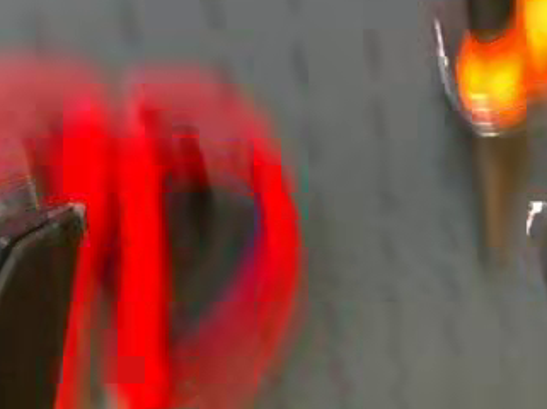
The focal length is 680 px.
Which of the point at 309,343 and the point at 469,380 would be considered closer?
the point at 309,343

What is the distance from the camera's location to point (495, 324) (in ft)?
0.87

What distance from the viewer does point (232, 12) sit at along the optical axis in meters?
0.18

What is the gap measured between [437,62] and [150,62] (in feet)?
0.29

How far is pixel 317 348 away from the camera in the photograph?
241 mm

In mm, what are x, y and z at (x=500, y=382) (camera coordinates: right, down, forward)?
(93, 73, 282)

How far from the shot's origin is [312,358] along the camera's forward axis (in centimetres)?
24.3

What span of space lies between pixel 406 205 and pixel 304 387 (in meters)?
0.08

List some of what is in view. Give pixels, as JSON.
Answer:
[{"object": "scissors", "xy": [101, 253]}]

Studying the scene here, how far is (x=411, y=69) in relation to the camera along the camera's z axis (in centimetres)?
20.6

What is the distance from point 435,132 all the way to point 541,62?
38 mm

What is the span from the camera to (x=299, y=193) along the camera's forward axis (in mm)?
211

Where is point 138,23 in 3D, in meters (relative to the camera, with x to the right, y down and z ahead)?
(-0.036, -0.048, 0.174)

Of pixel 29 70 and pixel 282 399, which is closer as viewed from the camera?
pixel 29 70

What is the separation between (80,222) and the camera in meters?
0.10

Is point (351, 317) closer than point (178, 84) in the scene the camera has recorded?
No

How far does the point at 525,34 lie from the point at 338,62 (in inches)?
2.09

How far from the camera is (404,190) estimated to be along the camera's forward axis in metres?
0.22
